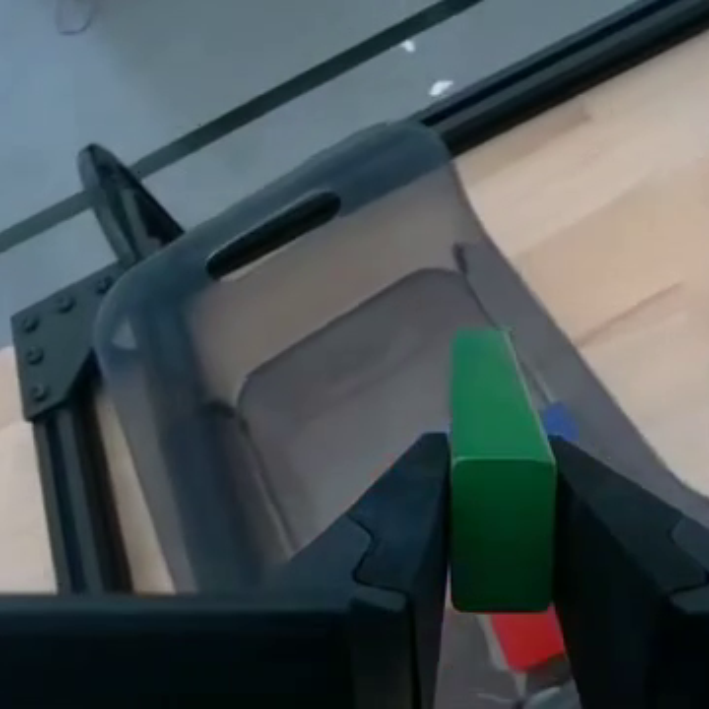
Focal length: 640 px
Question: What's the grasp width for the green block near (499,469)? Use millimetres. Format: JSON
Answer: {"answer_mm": 14}

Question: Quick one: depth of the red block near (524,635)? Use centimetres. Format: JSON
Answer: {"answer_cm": 20.6}

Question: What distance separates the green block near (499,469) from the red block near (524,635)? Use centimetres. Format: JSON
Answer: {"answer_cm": 14.4}

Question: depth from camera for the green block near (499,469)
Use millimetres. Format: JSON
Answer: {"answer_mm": 85}

